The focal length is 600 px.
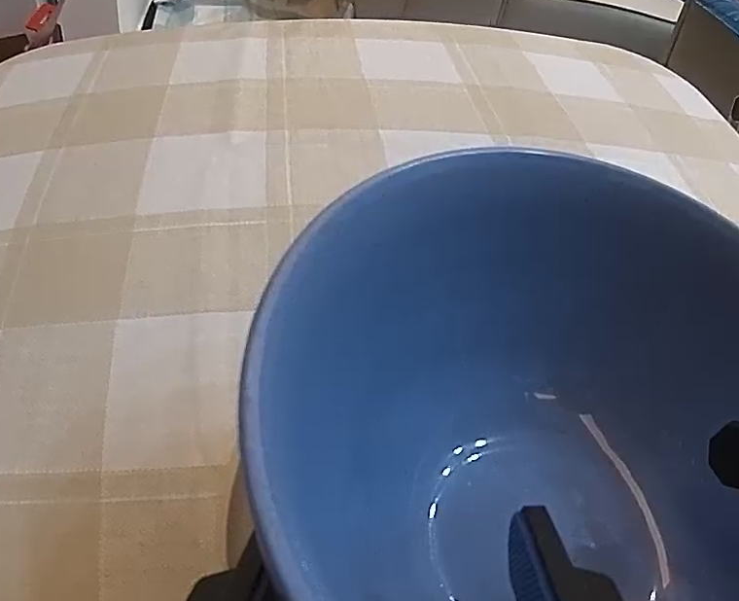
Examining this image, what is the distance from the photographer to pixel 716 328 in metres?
0.163

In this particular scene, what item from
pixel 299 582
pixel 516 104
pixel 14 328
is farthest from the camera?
pixel 516 104

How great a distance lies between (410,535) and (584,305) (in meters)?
0.088

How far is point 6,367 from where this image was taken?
0.778 ft

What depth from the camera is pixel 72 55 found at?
43.5cm

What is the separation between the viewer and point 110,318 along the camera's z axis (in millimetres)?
261

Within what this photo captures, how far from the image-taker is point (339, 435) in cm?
13.1

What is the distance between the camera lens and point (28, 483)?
0.203m

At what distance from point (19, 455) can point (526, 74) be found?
0.456 m

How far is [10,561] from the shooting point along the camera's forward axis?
0.180 metres

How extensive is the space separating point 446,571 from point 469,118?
33.1cm

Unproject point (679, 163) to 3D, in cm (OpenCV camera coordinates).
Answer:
(23.7, -11.2, 41.1)

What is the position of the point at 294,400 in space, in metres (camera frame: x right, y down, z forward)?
(-0.014, 0.018, 0.109)

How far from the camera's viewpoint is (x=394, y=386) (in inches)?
6.14

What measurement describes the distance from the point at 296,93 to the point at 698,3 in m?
0.670

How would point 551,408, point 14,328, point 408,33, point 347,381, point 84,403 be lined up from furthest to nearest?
point 408,33 → point 14,328 → point 84,403 → point 551,408 → point 347,381

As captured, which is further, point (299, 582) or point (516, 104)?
point (516, 104)

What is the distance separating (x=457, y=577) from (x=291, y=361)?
0.086 metres

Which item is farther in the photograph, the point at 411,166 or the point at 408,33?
the point at 408,33

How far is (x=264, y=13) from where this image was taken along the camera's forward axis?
1.417m

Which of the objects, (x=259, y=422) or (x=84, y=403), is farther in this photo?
(x=84, y=403)

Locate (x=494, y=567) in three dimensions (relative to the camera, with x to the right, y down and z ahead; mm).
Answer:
(35, 75, 154)

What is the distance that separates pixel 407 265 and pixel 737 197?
374mm
